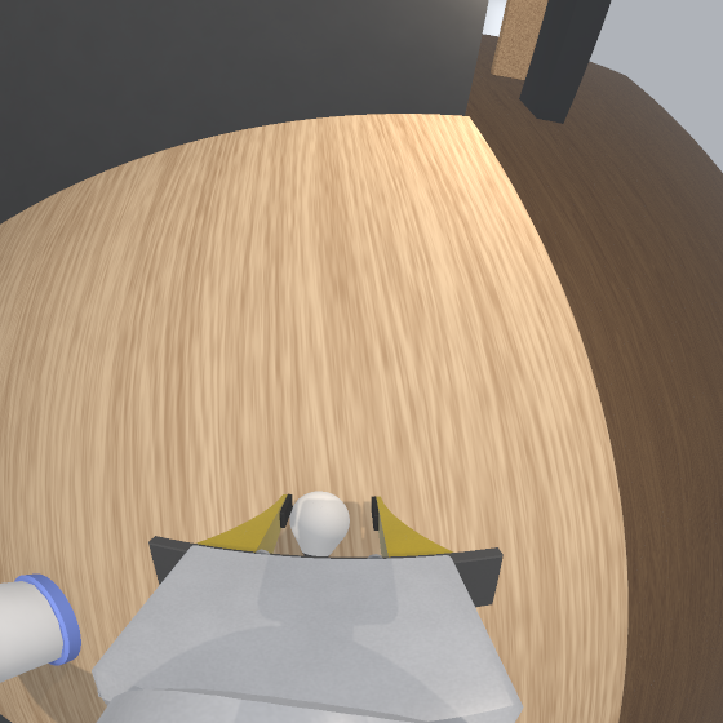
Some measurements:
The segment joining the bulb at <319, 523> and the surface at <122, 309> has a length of 0.266 meters.
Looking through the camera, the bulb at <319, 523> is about 0.180 meters away.
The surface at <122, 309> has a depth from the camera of 0.275 meters.
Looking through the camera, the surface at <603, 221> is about 1.427 meters away.
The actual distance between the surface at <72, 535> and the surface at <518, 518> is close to 0.359 meters.
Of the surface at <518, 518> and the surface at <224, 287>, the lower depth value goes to the surface at <518, 518>.
